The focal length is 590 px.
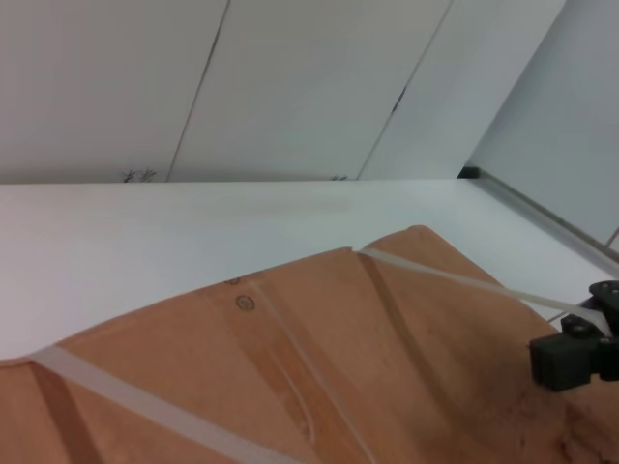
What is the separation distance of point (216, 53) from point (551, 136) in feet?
2.615

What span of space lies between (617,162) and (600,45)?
22.4 cm

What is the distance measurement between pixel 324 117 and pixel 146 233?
14.52 inches

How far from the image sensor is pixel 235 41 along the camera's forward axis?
0.701 meters

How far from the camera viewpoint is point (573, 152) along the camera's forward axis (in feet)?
3.901

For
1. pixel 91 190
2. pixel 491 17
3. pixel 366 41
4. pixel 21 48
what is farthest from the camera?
pixel 491 17

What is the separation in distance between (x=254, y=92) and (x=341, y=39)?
14.7 cm

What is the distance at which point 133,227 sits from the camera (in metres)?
0.636

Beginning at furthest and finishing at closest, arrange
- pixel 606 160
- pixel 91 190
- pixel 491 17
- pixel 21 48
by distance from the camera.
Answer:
pixel 606 160
pixel 491 17
pixel 91 190
pixel 21 48

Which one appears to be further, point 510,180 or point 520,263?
point 510,180

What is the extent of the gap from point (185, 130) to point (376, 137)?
15.21 inches

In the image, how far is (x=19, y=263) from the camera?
0.517 m

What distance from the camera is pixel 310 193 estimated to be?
0.911 metres

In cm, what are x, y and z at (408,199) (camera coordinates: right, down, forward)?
(19.1, -6.4, 106.7)

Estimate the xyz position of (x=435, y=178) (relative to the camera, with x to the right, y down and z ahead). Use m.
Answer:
(0.282, -0.120, 1.254)

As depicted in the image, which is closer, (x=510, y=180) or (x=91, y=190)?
(x=91, y=190)

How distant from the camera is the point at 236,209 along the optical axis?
2.517 feet

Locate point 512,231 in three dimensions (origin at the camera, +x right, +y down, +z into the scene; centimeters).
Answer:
(40.3, -0.6, 114.2)

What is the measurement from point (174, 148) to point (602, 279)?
2.707 feet

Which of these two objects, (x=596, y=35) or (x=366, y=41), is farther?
(x=596, y=35)

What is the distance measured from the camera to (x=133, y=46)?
2.055 feet

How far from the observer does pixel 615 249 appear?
117.8 centimetres

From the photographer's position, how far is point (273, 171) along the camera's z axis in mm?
896
